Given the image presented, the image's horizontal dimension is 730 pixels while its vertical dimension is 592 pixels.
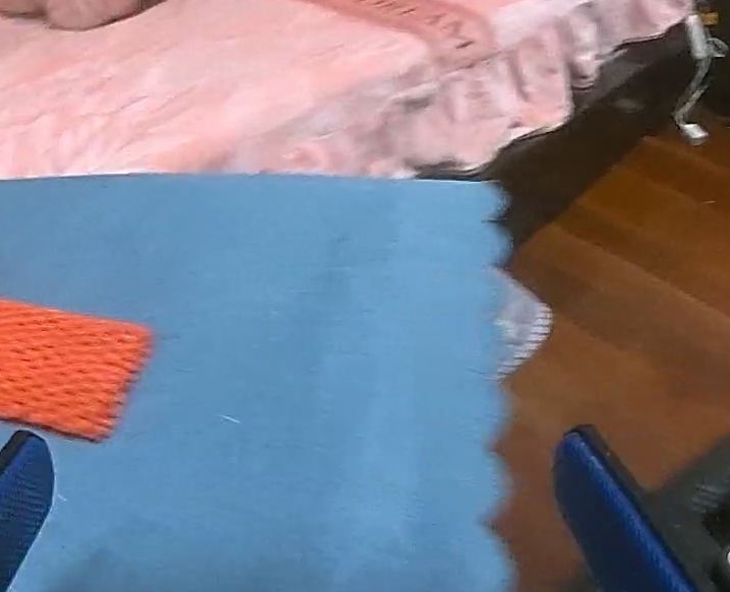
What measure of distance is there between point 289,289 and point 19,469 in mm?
224

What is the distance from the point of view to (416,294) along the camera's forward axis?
30.8 centimetres

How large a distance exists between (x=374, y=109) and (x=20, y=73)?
500 millimetres

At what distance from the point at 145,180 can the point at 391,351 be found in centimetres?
22.3

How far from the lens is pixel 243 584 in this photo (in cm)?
20.0

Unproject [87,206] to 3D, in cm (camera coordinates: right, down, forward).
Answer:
(-18.3, -5.8, 38.2)

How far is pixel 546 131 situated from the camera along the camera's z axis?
0.924 meters

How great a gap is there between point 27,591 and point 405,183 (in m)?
0.301

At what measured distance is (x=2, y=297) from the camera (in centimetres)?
31.7

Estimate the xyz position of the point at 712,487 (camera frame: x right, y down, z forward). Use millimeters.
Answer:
(128, 71, 196)

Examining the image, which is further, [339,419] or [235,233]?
[235,233]

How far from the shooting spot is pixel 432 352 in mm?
283

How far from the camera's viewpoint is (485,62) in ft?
2.692

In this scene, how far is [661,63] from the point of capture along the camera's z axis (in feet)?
4.047

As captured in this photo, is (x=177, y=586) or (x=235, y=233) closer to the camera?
(x=177, y=586)

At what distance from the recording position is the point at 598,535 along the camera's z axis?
9.2cm

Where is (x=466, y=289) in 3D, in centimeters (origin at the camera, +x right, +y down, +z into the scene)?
(5.1, -0.3, 31.4)

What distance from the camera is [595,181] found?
49.62 inches

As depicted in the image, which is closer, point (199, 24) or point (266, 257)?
point (266, 257)

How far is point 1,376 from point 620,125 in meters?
1.271

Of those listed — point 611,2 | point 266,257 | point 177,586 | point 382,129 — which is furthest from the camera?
point 611,2

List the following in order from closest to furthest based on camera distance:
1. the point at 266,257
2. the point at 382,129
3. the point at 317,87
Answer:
the point at 266,257
the point at 317,87
the point at 382,129

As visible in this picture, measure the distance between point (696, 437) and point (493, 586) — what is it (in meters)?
0.755
